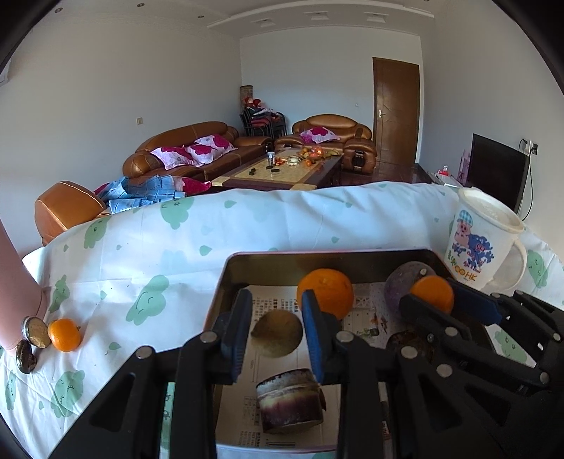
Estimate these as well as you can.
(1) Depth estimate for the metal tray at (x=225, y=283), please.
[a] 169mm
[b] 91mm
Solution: a
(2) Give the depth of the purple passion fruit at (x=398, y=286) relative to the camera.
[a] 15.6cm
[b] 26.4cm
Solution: a
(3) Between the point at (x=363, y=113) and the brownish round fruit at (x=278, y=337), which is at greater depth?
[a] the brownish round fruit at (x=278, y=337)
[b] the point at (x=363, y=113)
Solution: b
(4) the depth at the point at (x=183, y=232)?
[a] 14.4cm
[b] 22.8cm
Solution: b
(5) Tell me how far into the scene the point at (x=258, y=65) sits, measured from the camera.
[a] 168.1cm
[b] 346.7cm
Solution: b
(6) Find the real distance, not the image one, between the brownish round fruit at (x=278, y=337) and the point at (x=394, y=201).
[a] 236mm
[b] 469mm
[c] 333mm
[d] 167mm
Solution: a
